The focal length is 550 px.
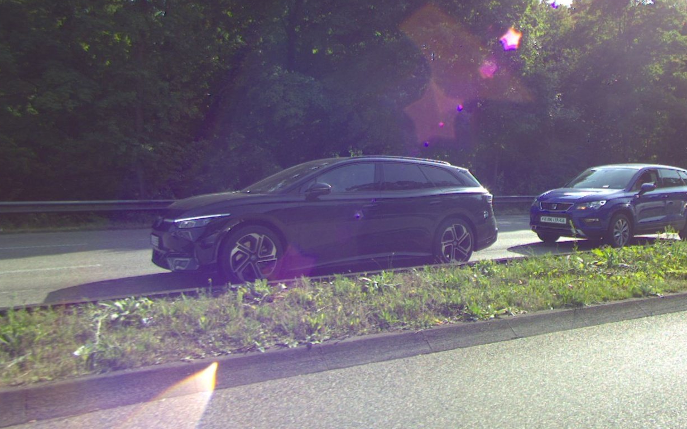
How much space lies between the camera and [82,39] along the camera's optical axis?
19.3 metres

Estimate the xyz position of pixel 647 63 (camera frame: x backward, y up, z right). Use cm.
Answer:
(-3270, 912, 1919)

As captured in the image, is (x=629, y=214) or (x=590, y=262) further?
(x=629, y=214)

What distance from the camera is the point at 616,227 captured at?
9.77 m

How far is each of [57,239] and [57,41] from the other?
356 inches

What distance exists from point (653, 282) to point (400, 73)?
637 inches

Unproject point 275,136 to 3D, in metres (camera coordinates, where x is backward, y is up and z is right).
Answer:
(-26.94, 3.68, -3.24)

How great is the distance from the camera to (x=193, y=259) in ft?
20.5

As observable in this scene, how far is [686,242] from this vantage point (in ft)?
30.2

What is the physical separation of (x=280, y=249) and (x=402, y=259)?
2.28 meters

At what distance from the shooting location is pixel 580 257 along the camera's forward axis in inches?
296

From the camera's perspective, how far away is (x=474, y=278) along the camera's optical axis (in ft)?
20.9

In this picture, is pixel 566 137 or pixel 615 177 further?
pixel 566 137

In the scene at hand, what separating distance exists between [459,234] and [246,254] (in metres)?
3.15

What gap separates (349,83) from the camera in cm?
2324

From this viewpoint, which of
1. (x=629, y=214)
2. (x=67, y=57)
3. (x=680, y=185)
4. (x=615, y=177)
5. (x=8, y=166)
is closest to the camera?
(x=629, y=214)

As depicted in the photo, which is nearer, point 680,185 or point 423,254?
point 423,254

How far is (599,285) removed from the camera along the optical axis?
6.52 metres

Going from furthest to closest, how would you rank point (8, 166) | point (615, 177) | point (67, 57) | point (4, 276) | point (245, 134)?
point (8, 166) → point (245, 134) → point (67, 57) → point (615, 177) → point (4, 276)

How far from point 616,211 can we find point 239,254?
710 cm

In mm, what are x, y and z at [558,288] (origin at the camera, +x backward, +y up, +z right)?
(-6097, -810, 2438)

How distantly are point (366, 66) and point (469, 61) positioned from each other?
4.29m

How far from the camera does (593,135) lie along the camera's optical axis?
34.0 meters
